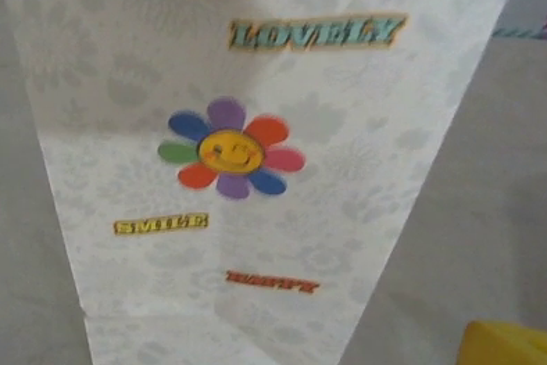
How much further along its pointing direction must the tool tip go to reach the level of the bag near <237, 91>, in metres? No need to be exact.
0.06 m

